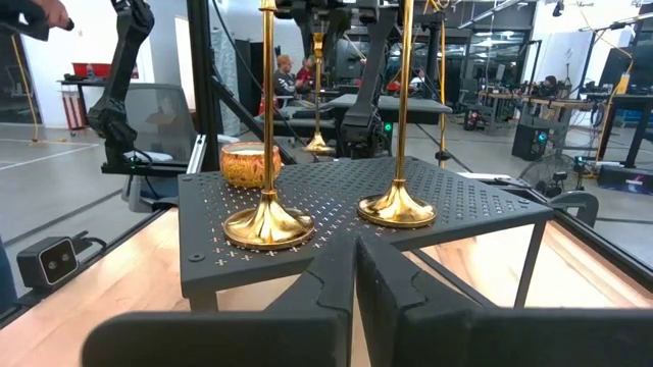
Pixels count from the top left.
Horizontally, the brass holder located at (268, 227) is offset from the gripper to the left.
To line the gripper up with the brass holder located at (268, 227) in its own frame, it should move 4.8 cm left and 5.1 cm down.
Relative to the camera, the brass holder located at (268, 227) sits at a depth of 22.7 cm.
